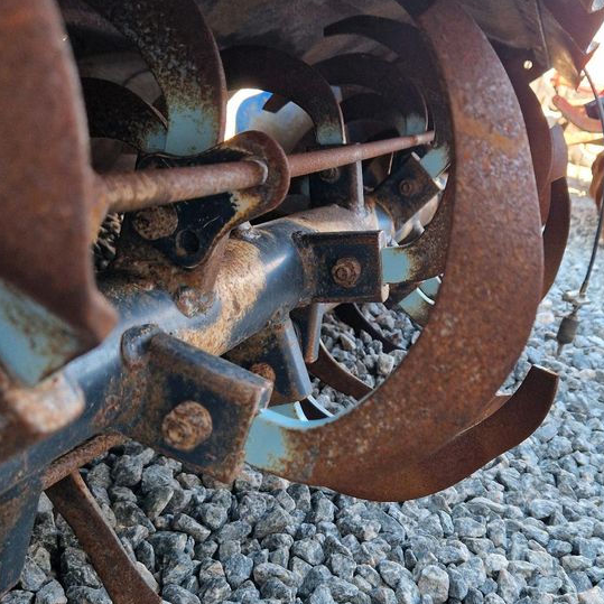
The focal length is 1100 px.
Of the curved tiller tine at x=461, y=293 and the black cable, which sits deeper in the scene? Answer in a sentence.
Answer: Out of the curved tiller tine at x=461, y=293 and the black cable, the one further from the camera is the black cable.
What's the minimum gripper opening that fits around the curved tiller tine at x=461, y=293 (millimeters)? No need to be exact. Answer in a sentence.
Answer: The width across the curved tiller tine at x=461, y=293 works out to 62 millimetres.
